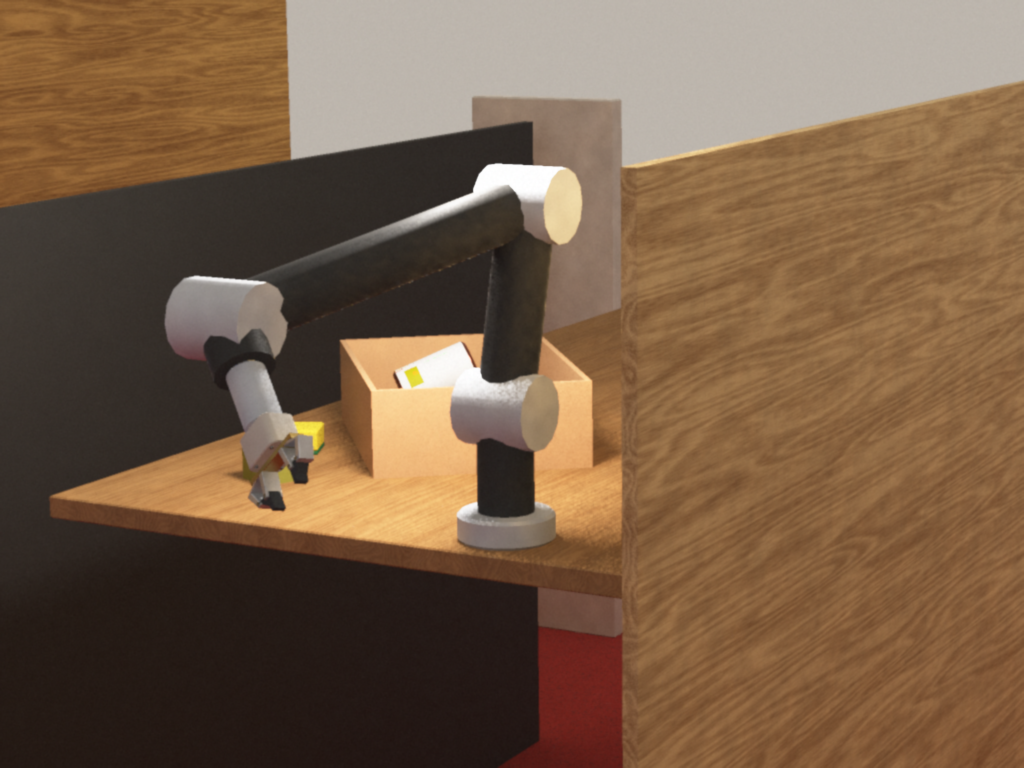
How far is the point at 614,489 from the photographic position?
121.23 inches

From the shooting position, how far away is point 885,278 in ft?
10.778

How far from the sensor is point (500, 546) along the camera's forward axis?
278.2 centimetres

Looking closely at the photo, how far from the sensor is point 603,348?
13.413 ft

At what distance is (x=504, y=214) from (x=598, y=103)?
2600 millimetres

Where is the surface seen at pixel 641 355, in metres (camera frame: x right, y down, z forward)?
(0.144, -0.032, 2.620)

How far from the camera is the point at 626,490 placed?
2.648m

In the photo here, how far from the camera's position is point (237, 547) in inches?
151.60

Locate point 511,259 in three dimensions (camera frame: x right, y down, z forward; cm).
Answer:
(-0.1, -14.7, 277.9)

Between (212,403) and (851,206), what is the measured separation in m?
1.146

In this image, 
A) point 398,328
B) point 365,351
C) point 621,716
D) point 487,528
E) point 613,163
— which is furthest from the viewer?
point 613,163

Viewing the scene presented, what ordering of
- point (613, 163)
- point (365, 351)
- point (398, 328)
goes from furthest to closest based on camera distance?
point (613, 163) > point (398, 328) > point (365, 351)

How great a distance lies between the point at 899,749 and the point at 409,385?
3.077ft

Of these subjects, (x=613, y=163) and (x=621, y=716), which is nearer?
(x=621, y=716)

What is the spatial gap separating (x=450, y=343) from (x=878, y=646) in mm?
775

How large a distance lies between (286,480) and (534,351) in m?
0.507

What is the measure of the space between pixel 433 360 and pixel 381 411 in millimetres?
157

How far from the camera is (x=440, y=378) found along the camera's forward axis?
3250mm

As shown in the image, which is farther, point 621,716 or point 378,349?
point 621,716

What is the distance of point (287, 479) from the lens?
3.140 metres

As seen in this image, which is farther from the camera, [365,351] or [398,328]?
[398,328]

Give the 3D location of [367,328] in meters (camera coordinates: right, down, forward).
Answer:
(-0.254, -0.098, 4.141)

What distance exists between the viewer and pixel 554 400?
9.223ft
